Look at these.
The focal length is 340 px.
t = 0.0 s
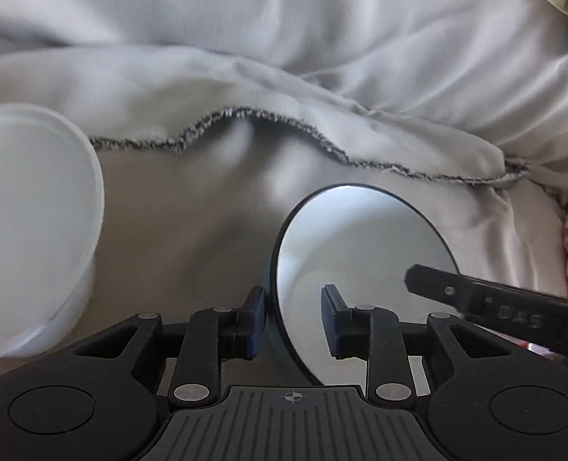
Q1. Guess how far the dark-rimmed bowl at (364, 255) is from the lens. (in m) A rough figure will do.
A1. Roughly 0.20 m.

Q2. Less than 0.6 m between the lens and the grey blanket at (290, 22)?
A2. Yes.

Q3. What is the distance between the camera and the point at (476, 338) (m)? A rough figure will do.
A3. Roughly 0.08 m.

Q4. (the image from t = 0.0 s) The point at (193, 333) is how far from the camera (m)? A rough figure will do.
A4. Roughly 0.09 m.

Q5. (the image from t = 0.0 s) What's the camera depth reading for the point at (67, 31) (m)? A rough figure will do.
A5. Roughly 0.23 m.

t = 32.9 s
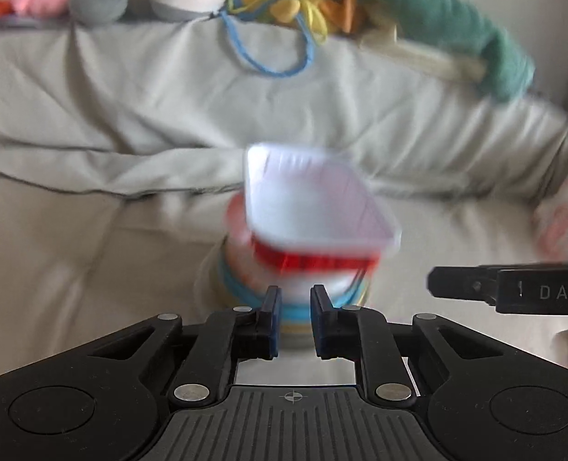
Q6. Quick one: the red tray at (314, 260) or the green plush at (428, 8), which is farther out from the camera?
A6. The green plush.

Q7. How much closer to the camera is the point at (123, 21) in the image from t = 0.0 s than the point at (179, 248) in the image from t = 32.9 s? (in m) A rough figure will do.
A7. 0.21 m.

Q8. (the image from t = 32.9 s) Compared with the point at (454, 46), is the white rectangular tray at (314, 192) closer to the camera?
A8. Yes.

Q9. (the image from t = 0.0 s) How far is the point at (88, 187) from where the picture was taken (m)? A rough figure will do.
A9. Roughly 0.15 m.

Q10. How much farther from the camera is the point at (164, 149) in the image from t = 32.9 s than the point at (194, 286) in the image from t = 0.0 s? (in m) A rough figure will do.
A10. 0.41 m.

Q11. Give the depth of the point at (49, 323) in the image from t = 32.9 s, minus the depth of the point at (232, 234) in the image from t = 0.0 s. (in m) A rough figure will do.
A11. 0.08 m.

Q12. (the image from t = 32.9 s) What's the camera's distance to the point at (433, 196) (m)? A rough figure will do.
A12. Roughly 0.67 m.

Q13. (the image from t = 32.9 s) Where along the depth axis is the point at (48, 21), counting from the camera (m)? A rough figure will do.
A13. Roughly 0.48 m.

